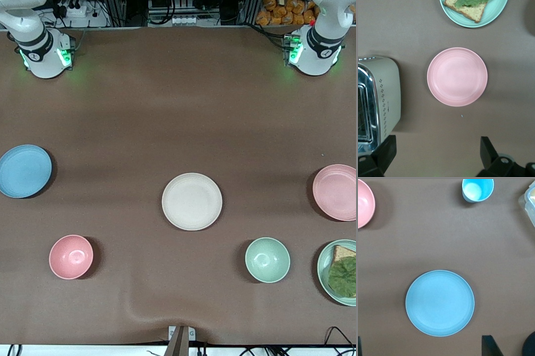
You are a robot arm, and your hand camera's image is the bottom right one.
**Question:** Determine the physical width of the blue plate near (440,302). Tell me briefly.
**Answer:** 0.207 meters wide.

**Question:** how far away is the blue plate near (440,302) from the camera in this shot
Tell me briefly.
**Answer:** 0.613 meters or so.

